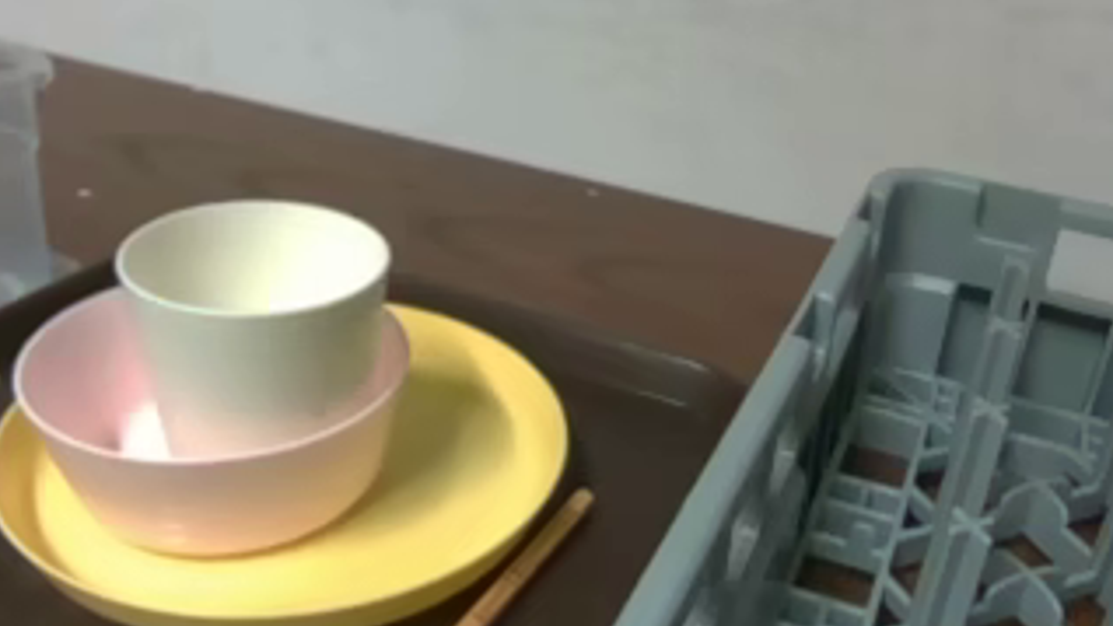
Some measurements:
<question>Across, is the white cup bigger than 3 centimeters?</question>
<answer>yep</answer>
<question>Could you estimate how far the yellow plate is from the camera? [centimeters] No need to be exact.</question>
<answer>37 centimeters or so.</answer>
